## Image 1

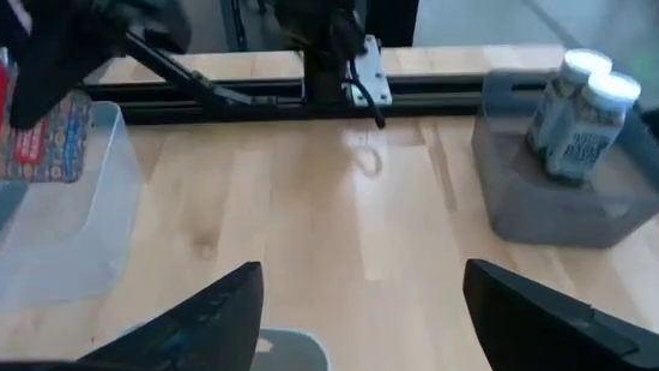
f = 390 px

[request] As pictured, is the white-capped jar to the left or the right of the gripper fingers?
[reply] right
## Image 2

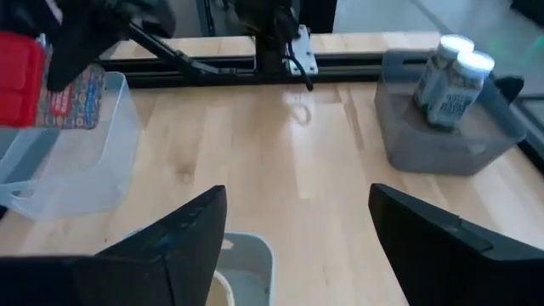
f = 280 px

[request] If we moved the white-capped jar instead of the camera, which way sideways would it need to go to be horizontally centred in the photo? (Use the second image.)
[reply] left
